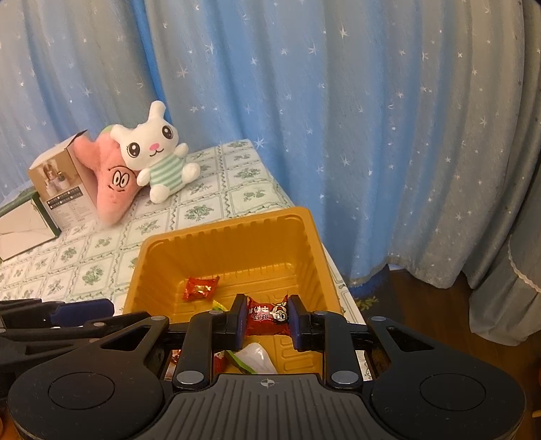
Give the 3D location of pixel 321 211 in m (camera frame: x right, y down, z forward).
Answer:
(0.173, -0.029, 0.889)

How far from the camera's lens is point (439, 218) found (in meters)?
0.87

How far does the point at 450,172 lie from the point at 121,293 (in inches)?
38.50

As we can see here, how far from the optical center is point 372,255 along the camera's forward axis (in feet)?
3.40

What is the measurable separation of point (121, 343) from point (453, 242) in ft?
3.66

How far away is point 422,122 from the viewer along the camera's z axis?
2.211ft

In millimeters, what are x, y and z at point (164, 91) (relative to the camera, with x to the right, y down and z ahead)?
(-261, -323, 568)

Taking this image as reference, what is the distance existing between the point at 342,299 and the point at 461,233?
2.793ft

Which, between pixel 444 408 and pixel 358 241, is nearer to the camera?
pixel 444 408

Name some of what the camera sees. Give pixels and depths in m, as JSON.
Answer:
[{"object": "orange tray", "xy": [314, 241], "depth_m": 0.270}, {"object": "red candy", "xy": [268, 314], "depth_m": 0.124}]

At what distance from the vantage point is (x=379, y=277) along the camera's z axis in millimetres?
1145

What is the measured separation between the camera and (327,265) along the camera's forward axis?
9.54 inches

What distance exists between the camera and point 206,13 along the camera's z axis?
0.46 m

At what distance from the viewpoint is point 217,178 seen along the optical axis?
530 mm

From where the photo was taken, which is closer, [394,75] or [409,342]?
[409,342]

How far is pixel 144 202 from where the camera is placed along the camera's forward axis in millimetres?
510

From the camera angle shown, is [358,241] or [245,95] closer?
[245,95]

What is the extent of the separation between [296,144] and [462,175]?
1.895 ft
